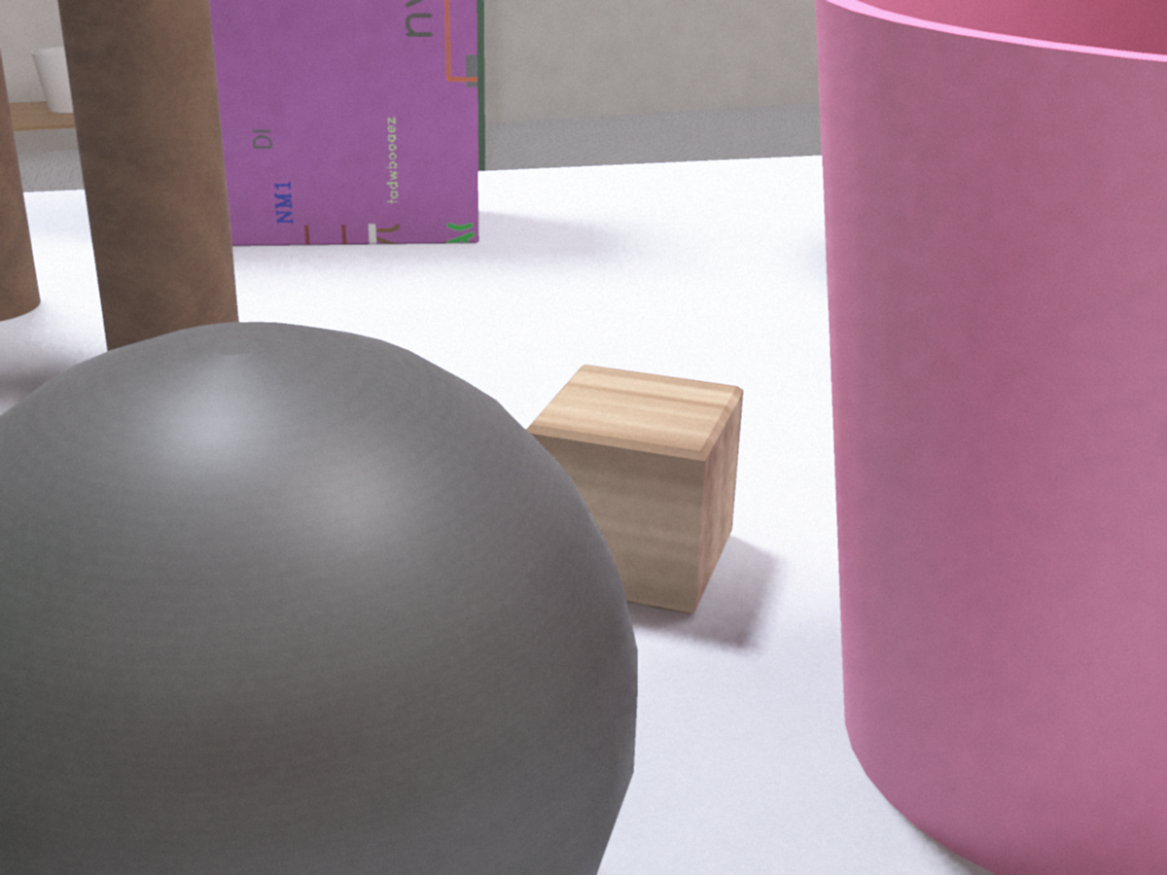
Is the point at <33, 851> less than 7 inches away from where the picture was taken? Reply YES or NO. YES
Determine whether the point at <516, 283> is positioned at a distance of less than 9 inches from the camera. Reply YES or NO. NO
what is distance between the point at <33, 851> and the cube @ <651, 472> 4.3 inches
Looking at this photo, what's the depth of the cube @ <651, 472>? 7.2 inches
